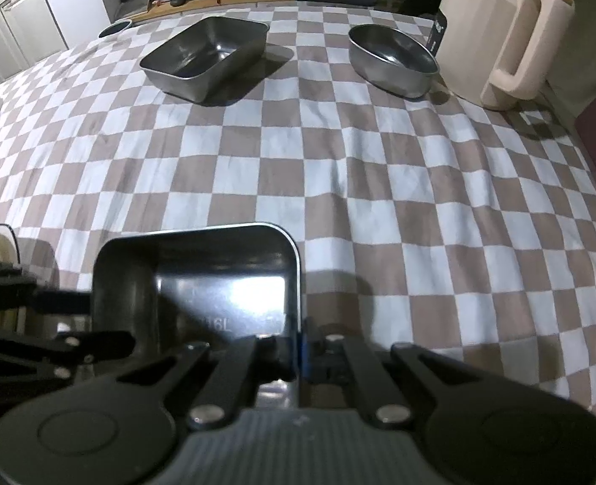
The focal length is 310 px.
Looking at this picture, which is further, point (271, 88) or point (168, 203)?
point (271, 88)

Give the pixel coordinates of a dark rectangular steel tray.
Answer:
(199, 286)

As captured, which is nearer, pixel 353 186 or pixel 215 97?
pixel 353 186

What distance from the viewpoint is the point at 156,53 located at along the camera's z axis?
0.948 feet

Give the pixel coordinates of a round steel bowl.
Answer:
[393, 59]

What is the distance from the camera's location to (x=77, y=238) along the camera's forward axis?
249 mm

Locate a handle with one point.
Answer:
(556,34)

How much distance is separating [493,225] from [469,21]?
8.65 inches

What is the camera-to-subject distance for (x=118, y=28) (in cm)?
138.2

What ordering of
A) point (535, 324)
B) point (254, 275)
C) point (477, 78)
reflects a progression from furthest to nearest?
point (477, 78), point (535, 324), point (254, 275)

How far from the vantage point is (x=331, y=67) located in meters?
0.34

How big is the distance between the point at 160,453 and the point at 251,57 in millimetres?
385

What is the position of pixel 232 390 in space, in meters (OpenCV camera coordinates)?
(-0.015, 0.033, 0.064)

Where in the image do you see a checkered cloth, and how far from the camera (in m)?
[343,167], 0.275 m

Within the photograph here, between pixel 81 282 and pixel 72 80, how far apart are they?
375mm

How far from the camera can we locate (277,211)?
10.15 inches

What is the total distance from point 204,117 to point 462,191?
27.4cm

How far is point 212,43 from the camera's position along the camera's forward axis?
33.1 cm

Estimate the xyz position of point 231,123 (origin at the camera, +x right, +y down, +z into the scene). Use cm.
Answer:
(-6.9, -12.3, 30.1)

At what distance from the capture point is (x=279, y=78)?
0.33 metres

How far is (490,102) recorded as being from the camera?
29.1cm
